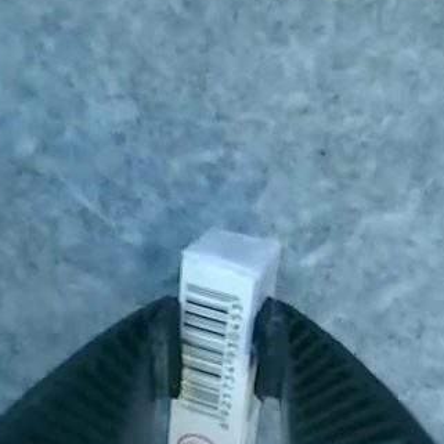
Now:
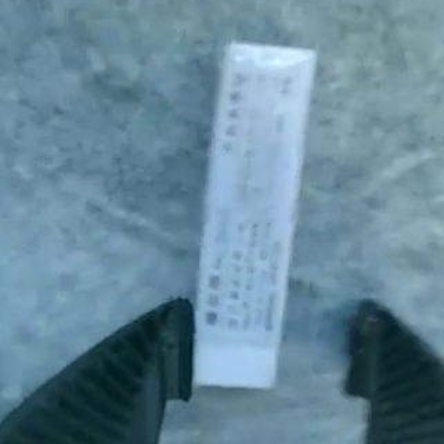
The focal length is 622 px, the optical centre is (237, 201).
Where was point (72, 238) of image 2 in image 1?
out of view
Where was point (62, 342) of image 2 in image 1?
[62, 90]
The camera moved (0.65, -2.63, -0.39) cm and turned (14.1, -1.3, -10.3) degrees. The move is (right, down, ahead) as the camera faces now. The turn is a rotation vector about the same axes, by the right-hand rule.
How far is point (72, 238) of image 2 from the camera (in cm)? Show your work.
In image 1: out of view, so can't triangulate
Depth by eye ≈ 12.9 cm
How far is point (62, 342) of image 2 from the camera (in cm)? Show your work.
In image 1: (62, 90)
Lens distortion: small
Corrected for the turn = (62, 90) rotated by (-14.1, 1.3, 10.3) degrees = (89, 216)
Parallax in y = 216 − 342 = -126 px
Pixels from centre = 216 − 201 = 15 px
Depth = (focal length × move down − pixels from centre × move ahead) / parallax = (622 × (-2.63) − 15 × (-0.39)) / (-126) = (-1635.86 − (-5.85)) / (-126) = -1630.01 / (-126) = 12.9 cm
